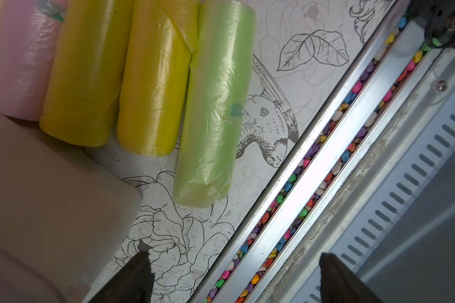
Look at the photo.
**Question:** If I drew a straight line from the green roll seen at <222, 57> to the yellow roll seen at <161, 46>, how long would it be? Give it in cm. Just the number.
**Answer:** 4

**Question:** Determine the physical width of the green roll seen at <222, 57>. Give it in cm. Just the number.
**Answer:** 5

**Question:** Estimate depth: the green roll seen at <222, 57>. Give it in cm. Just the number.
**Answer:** 17

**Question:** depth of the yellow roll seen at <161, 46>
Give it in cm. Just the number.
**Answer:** 17

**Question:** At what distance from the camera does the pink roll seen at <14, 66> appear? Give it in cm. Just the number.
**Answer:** 17

